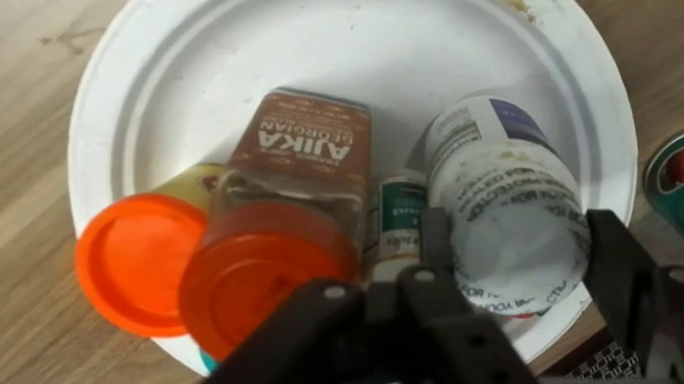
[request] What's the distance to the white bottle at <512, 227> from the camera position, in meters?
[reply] Roughly 0.155 meters.
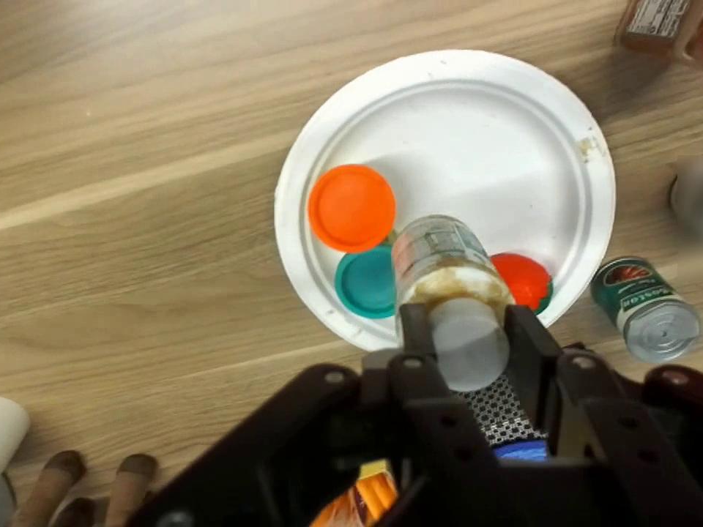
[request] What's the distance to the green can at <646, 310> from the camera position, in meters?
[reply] Roughly 0.321 meters.
